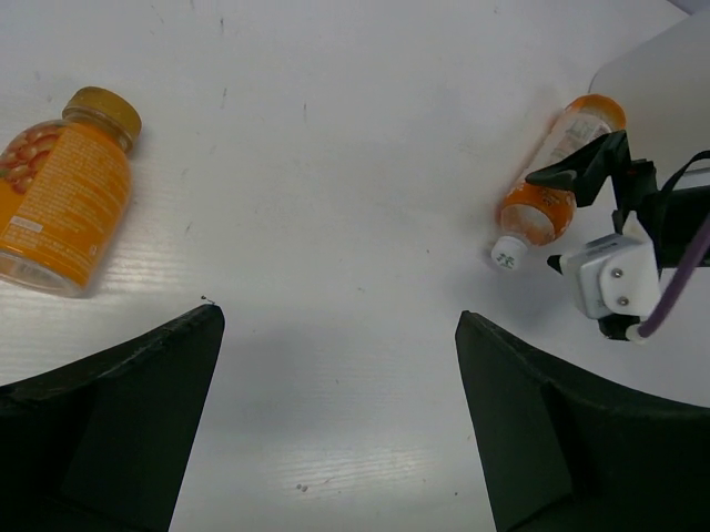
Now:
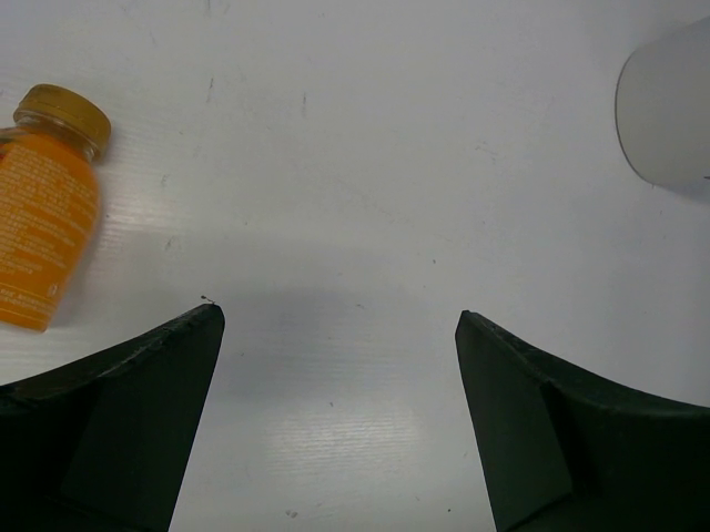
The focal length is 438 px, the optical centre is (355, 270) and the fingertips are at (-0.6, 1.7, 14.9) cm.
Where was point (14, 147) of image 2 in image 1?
[66, 131]
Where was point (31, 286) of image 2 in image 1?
[76, 243]
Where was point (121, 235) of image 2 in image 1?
[147, 220]
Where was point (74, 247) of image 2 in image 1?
[111, 216]
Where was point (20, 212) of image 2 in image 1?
[70, 180]
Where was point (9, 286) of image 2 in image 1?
[59, 240]
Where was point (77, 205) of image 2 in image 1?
[114, 181]
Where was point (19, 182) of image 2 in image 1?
[70, 157]
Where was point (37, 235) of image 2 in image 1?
[83, 201]
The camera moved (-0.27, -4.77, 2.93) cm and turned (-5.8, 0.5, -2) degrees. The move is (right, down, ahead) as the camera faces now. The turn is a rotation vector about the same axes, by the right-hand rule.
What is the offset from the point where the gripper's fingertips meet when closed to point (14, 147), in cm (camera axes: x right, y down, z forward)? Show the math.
In image 1: (66, 131)
Lens distortion: small
Corrected for the turn = (66, 131) rotated by (5.8, -0.5, 2) degrees = (55, 69)
Shift in y = 69 − 147 = -78 px
Pixels from centre = 69 − 270 = -201 px
Depth = (focal length × move down − pixels from centre × move ahead) ÷ shift = (438 × (-4.77) − (-201) × 2.93) ÷ (-78) = (-2089.26 − (-588.93)) ÷ (-78) = -1500.33 ÷ (-78) = 19.2 cm
Right of the camera ≈ -15.2 cm
Down from the camera ≈ -5.4 cm
From the fingertips = (right, down, depth) − fingertips = (-15.2, -5.4, 19.2) − (-0.6, 1.7, 14.9) = (-14.6, -7.1, 4.3) cm
Is that point where the fingertips would close? no
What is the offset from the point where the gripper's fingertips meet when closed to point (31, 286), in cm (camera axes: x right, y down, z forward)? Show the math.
In image 1: (76, 243)
Lens distortion: small
Corrected for the turn = (76, 243) rotated by (5.8, -0.5, 2) degrees = (69, 188)
Shift in y = 188 − 286 = -98 px
Pixels from centre = 188 − 270 = -82 px
Depth = (focal length × move down − pixels from centre × move ahead) ÷ shift = (438 × (-4.77) − (-82) × 2.93) ÷ (-98) = (-2089.26 − (-240.26)) ÷ (-98) = -1849 ÷ (-98) = 18.9 cm
Right of the camera ≈ -14.2 cm
Down from the camera ≈ 0.7 cm
From the fingertips = (right, down, depth) − fingertips = (-14.2, 0.7, 18.9) − (-0.6, 1.7, 14.9) = (-13.6, -1.0, 4.0) cm
Is that point where the fingertips would close? no
